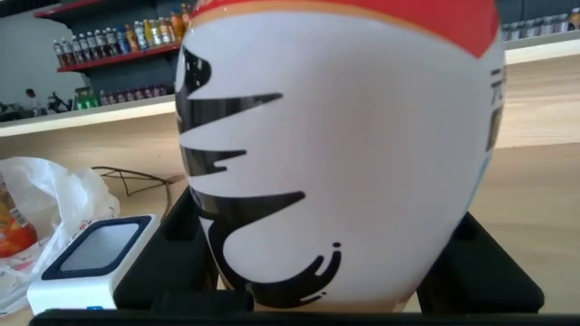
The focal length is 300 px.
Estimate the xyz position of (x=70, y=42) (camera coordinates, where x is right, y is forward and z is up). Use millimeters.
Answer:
(-1346, 1811, 733)

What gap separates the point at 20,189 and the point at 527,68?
80.4cm

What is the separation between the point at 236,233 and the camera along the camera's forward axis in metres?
0.066

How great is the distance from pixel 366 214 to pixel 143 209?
0.561m

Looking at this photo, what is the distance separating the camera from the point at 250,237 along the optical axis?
0.215ft

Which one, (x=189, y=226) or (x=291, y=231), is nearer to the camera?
(x=291, y=231)

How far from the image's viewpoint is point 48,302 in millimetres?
279

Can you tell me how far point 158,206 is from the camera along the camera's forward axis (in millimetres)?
541

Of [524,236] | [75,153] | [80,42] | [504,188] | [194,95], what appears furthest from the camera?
[80,42]

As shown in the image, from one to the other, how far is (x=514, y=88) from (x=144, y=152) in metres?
0.716

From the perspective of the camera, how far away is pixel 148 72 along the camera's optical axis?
2017 millimetres

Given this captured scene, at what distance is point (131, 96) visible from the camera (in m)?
2.058

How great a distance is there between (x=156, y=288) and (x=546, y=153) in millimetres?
567

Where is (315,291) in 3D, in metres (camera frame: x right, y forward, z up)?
(0.006, 0.071, -0.031)

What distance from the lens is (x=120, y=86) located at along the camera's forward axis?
2068 millimetres

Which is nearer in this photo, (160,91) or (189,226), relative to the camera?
(189,226)

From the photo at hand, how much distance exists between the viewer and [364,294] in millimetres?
72

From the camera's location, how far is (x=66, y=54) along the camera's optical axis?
5.987ft

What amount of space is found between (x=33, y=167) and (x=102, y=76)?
188.2 centimetres

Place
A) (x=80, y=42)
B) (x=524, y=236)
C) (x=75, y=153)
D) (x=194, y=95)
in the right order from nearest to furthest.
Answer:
(x=194, y=95)
(x=524, y=236)
(x=75, y=153)
(x=80, y=42)

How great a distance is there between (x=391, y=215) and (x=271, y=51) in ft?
0.130

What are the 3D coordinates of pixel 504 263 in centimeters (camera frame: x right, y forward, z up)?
(5.1, 7.1, -2.4)

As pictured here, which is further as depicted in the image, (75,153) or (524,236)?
(75,153)
